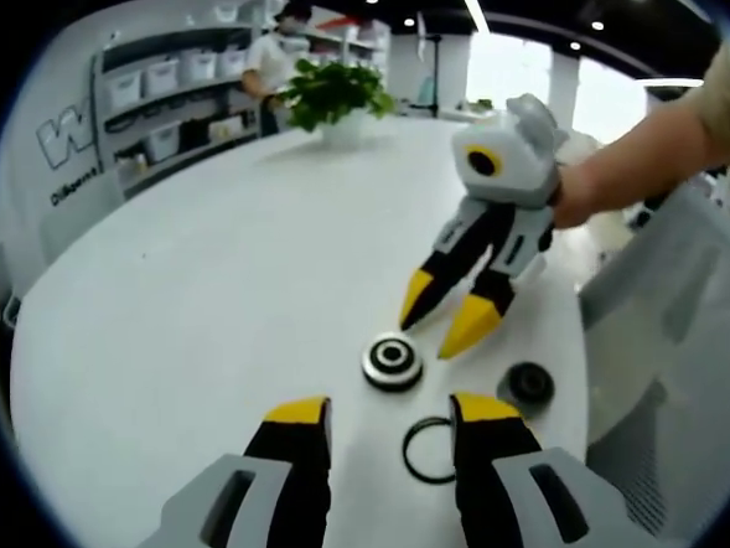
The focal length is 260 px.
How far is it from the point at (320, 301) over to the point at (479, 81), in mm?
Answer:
roughly 5172 millimetres
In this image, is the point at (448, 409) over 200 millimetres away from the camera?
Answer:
nope
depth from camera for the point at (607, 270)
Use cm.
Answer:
roughly 20 centimetres
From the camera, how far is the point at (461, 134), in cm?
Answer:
roughly 16 centimetres
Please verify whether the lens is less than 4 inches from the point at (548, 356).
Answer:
nope
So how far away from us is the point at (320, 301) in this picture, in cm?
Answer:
roughly 24 centimetres
